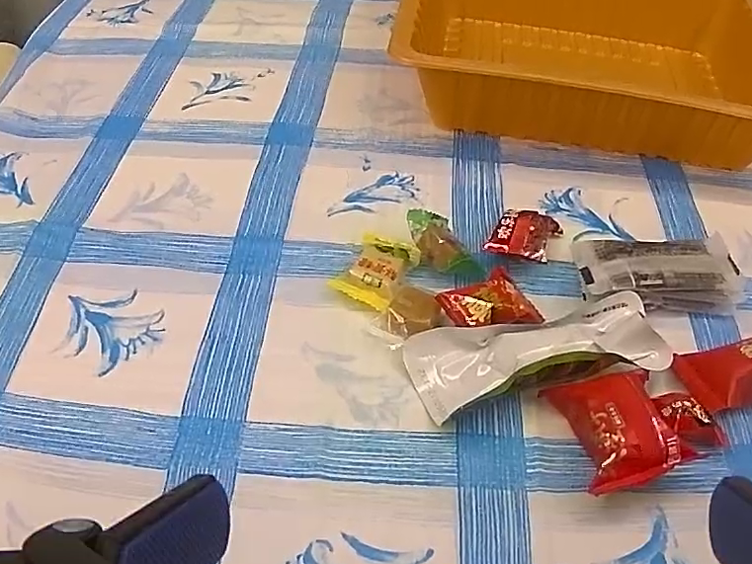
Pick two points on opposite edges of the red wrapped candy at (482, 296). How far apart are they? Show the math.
Physical size ≈ 4.1 cm
Edges: (436, 298), (523, 295)
Size in the image = √((523 − 436)² + (298 − 295)²) = 87 px
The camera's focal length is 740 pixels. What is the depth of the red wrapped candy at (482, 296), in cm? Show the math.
Depth = focal length × physical size ÷ size in the image = 740 × 4.1 ÷ 87 = 34.9 cm
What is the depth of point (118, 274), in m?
0.344
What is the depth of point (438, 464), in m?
0.294
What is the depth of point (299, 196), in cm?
40.2
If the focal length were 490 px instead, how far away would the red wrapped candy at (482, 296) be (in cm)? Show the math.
Depth = focal length × physical size ÷ size in the image = 490 × 4.1 ÷ 87 = 23.1 cm
